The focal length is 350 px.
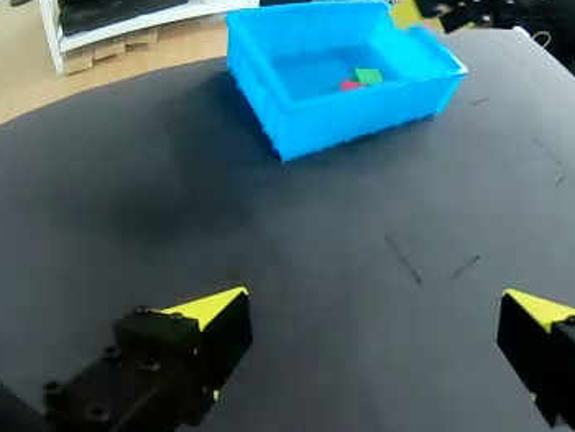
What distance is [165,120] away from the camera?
0.329 metres

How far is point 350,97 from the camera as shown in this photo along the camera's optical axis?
274mm

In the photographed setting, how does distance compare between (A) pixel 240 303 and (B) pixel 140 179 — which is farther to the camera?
(B) pixel 140 179

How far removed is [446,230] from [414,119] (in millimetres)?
145

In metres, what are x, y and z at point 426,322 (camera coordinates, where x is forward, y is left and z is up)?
(0.243, -0.102, -0.085)

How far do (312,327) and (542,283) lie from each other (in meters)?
0.226

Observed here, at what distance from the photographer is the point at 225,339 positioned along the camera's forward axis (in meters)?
0.100

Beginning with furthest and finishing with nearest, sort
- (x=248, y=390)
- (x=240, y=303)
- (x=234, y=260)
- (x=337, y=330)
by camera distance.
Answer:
(x=234, y=260) > (x=337, y=330) > (x=248, y=390) > (x=240, y=303)

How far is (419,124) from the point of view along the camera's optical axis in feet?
1.192

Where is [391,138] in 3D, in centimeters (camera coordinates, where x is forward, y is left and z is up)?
(34.5, -10.9, 8.1)

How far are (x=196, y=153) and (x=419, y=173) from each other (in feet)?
0.715

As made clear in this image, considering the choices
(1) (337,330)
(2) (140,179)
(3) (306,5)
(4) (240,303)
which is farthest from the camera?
(3) (306,5)

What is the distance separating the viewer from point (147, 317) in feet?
0.281

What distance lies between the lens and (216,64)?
382 mm

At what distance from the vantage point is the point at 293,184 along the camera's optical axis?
0.302m

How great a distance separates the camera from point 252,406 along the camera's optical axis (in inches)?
8.17

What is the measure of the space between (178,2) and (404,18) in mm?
1712

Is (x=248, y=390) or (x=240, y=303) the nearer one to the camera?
(x=240, y=303)

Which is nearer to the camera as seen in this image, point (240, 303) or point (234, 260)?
point (240, 303)

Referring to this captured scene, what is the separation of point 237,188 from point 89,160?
154 mm

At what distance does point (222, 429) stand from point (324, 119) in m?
0.254

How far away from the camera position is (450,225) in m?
0.293

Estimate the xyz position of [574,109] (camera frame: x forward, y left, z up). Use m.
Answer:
(0.452, -0.521, 0.187)
